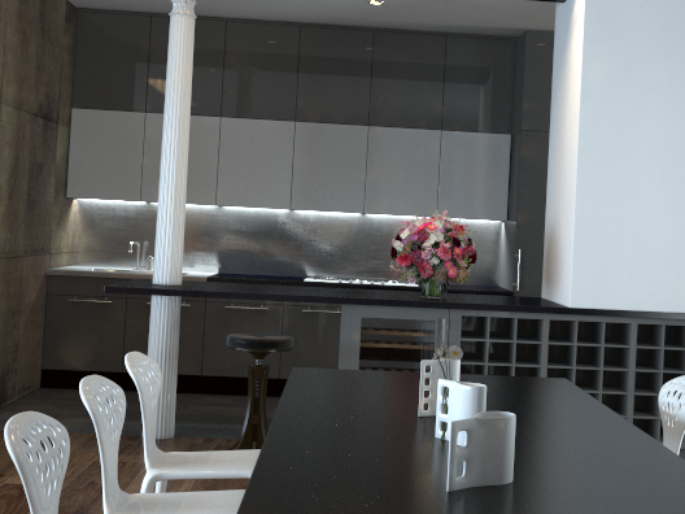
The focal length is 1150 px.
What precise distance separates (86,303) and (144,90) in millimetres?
1770

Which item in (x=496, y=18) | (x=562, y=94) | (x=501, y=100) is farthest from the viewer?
(x=501, y=100)

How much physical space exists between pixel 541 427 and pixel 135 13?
6639 mm

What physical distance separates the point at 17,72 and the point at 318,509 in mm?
6057

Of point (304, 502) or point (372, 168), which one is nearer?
point (304, 502)

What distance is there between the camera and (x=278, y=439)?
3.34 meters

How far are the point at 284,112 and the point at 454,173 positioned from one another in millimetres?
1475

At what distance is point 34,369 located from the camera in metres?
8.88

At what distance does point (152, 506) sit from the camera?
12.3 ft

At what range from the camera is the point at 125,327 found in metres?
9.07

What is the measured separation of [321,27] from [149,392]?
5610 millimetres

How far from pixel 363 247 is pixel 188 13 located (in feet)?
10.6

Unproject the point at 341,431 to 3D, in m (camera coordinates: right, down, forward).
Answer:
(0.00, 0.52, 3.50)

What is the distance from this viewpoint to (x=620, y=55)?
6732 millimetres

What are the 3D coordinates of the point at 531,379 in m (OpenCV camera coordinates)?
(0.81, 0.53, 4.93)

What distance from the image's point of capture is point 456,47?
9398mm

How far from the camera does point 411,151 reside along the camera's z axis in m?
9.42

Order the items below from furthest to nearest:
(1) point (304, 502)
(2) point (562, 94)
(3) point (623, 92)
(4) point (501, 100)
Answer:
(4) point (501, 100) → (2) point (562, 94) → (3) point (623, 92) → (1) point (304, 502)

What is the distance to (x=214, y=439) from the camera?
725cm

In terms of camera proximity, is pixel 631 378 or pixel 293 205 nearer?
pixel 631 378

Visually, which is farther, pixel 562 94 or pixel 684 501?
pixel 562 94

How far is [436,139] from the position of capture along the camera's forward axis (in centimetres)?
942

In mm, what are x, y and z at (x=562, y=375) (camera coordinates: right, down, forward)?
(1371, 741, 7125)
